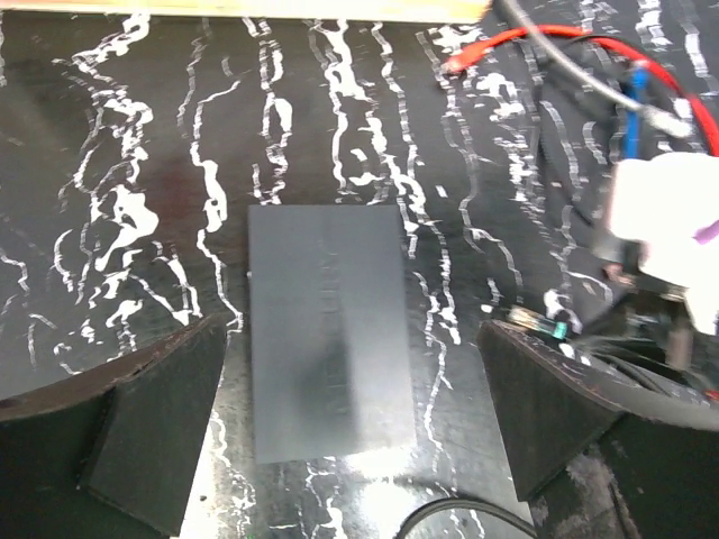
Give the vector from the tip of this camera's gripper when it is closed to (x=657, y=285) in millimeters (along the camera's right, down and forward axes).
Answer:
(123, -14, 28)

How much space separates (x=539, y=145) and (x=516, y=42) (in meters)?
0.101

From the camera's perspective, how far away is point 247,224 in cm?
30.4

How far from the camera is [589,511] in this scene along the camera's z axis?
83 mm

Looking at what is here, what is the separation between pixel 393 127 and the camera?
1.124 ft

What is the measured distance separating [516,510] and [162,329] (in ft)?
0.871

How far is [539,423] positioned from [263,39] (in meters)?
0.340

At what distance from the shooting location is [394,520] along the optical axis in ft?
0.920

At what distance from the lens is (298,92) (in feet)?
1.094

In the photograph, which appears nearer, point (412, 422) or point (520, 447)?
point (520, 447)

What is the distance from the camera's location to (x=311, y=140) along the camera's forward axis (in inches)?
12.87

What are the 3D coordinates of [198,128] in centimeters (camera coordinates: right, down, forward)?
(-11.7, -10.4, 31.2)

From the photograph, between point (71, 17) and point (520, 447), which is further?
point (71, 17)

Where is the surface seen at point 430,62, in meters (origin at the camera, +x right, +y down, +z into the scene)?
(0.058, -0.176, 0.363)

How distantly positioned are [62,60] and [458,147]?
0.296 m

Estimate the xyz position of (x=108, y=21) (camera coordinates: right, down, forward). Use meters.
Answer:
(-0.185, -0.184, 0.317)

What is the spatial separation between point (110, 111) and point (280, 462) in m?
0.265

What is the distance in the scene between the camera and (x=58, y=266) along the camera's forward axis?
0.902ft

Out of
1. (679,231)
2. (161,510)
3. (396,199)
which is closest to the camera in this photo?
(161,510)

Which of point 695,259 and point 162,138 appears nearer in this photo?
point 695,259

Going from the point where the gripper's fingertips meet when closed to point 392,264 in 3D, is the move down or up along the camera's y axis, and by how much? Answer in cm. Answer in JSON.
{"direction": "up", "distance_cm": 2.5}

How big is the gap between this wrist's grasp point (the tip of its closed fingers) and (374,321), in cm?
13.2

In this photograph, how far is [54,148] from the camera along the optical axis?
0.290m

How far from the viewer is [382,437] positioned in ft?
0.873

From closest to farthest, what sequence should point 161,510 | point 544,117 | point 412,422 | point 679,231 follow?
point 161,510 < point 679,231 < point 412,422 < point 544,117

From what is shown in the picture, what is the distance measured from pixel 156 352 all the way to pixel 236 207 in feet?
0.701

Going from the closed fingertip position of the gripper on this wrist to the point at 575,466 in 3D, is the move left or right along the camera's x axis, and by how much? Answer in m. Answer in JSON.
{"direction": "right", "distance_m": 0.045}
